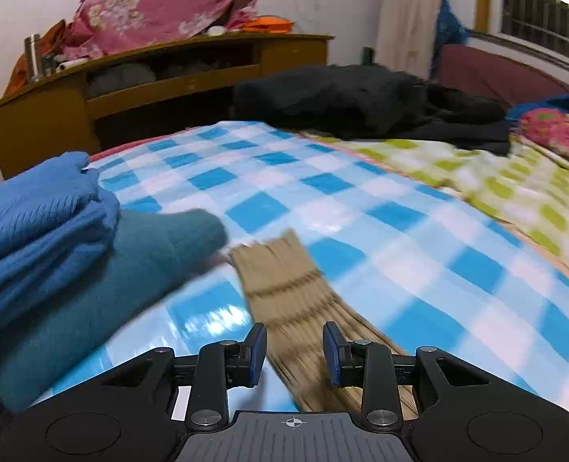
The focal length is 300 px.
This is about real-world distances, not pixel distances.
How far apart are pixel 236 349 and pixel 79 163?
0.27m

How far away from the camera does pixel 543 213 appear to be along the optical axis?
0.34 meters

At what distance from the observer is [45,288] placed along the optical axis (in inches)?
5.54

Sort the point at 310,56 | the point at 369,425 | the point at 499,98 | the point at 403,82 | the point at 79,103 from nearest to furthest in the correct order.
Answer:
the point at 369,425 < the point at 403,82 < the point at 79,103 < the point at 310,56 < the point at 499,98

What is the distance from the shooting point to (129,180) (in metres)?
0.41

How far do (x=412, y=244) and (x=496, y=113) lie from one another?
54.8cm

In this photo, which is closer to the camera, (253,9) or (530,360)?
(530,360)

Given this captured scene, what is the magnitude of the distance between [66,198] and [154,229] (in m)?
0.07

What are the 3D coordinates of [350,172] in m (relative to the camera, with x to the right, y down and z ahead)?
(0.094, -0.085, 0.418)

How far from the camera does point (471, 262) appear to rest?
0.831 ft

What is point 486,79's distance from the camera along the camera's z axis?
53.77 inches

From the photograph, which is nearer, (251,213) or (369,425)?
(369,425)

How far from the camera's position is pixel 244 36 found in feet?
2.94

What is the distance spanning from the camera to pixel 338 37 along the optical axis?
1.69m

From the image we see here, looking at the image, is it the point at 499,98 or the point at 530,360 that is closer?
the point at 530,360

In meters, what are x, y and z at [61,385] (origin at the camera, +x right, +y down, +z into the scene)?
(-0.159, 0.103, 0.146)

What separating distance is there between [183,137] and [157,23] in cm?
83.0

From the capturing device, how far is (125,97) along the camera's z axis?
2.567 feet

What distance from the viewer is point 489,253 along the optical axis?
265 millimetres

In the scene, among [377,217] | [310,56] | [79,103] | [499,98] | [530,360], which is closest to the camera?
[530,360]

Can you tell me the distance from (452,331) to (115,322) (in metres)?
0.25

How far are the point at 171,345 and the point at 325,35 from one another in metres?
1.28

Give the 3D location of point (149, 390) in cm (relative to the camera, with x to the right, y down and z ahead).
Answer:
(-3.3, 3.8, 6.0)
